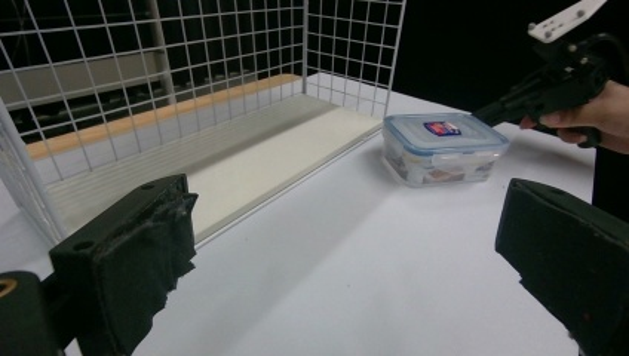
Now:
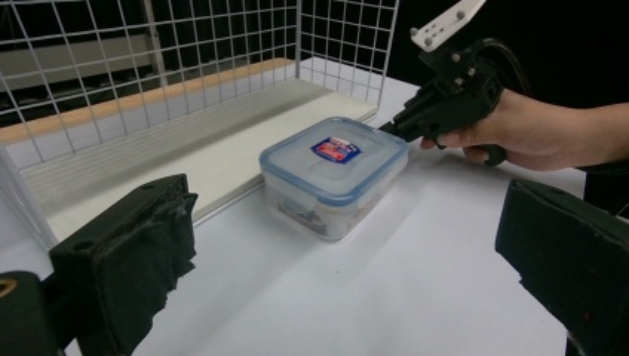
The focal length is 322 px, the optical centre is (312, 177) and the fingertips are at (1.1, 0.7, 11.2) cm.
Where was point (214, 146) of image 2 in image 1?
[225, 162]
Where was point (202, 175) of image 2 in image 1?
[213, 191]
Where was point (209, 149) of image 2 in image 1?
[221, 165]
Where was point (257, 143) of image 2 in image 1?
[267, 158]
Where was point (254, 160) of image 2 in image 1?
[264, 176]
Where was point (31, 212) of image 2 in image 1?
[58, 230]
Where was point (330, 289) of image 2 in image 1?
[342, 301]
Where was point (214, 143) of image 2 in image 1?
[225, 159]
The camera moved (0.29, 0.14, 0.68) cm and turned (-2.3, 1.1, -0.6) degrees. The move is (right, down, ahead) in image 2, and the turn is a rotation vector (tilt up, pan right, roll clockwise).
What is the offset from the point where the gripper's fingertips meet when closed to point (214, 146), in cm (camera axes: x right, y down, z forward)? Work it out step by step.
Same point in image 1: (225, 162)
Lens distortion: small
Corrected for the turn = (225, 162) rotated by (2.3, -1.1, 0.6) degrees = (218, 148)
Disparity in x = 218 - 214 = 4 px, too small to triangulate
Estimated depth ≈ 34.0 cm
Right of the camera = (x - centre x) × depth / focal length = (214 - 312) × 34.0 / 322 = -10.3 cm
Down from the camera = (y - centre y) × depth / focal length = (146 - 177) × 34.0 / 322 = -3.3 cm
Offset = (right, down, depth) - fingertips = (-10.3, -3.3, 34.0) - (1.1, 0.7, 11.2) = (-11.4, -4.0, 22.8) cm
Is that point where the fingertips would close? no
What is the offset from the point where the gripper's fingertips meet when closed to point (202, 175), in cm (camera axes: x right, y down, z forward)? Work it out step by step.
Same point in image 1: (213, 191)
Lens distortion: small
Corrected for the turn = (213, 191) rotated by (2.3, -1.1, 0.6) degrees = (206, 177)
Disparity in x = 206 - 202 = 4 px, too small to triangulate
Estimated depth ≈ 29.8 cm
Right of the camera = (x - centre x) × depth / focal length = (202 - 312) × 29.8 / 322 = -10.2 cm
Down from the camera = (y - centre y) × depth / focal length = (175 - 177) × 29.8 / 322 = -0.2 cm
Offset = (right, down, depth) - fingertips = (-10.2, -0.2, 29.8) - (1.1, 0.7, 11.2) = (-11.3, -0.9, 18.6) cm
Is that point where the fingertips would close? no
